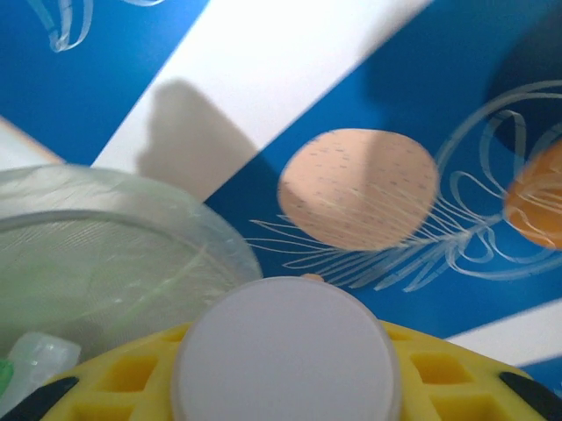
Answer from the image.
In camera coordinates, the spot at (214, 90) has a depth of 33.4 cm.
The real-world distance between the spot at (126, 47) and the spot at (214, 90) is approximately 8.8 cm.
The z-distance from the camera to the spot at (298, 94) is 32.7 cm.
